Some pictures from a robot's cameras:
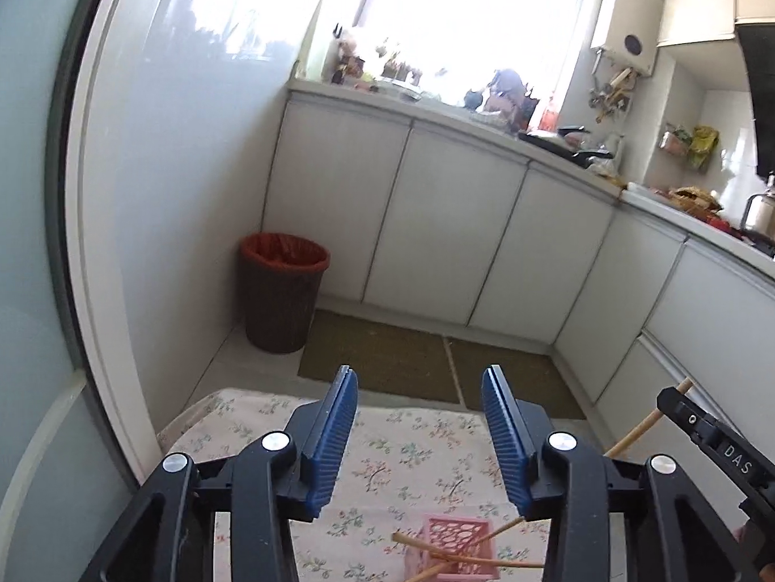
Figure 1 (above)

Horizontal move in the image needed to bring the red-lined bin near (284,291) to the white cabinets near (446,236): right.
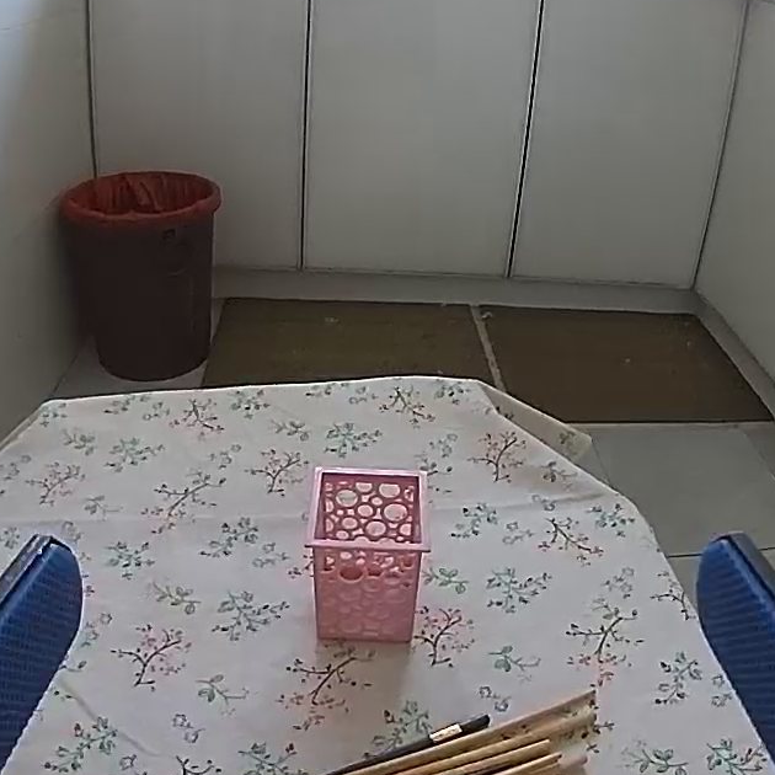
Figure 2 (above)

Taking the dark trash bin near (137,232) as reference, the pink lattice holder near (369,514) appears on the right side in the photo.
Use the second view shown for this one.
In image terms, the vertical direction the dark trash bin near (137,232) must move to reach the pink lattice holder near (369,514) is down.
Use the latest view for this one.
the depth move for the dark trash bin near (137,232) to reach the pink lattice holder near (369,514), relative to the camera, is closer
